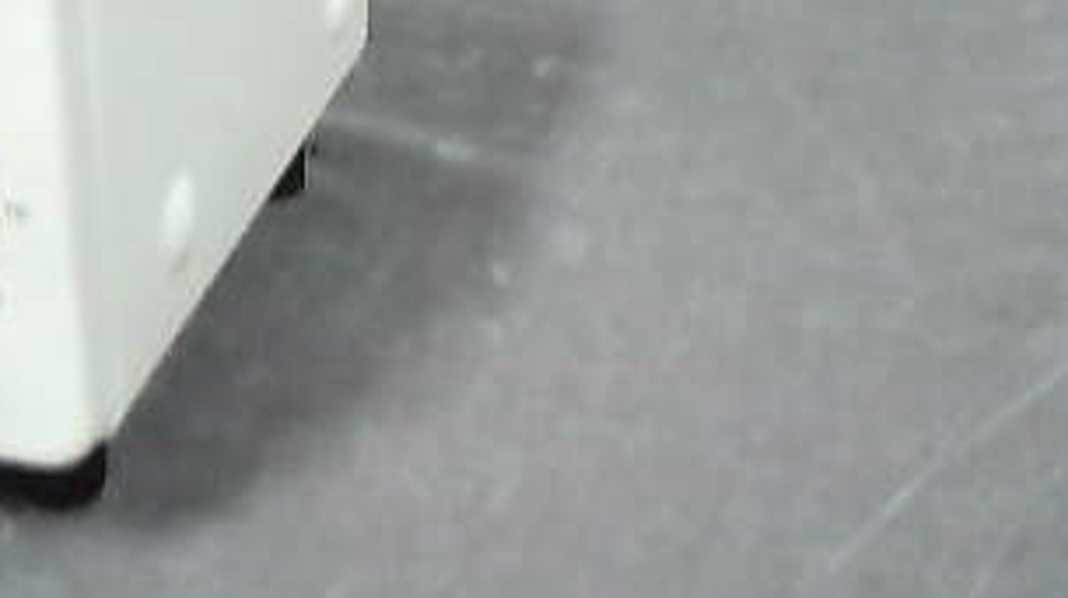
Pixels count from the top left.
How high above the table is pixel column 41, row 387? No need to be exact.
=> 0.05 meters
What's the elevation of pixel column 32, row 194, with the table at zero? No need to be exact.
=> 0.08 meters
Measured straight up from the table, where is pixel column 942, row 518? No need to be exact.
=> 0.00 meters
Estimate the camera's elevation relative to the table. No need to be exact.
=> 0.20 meters
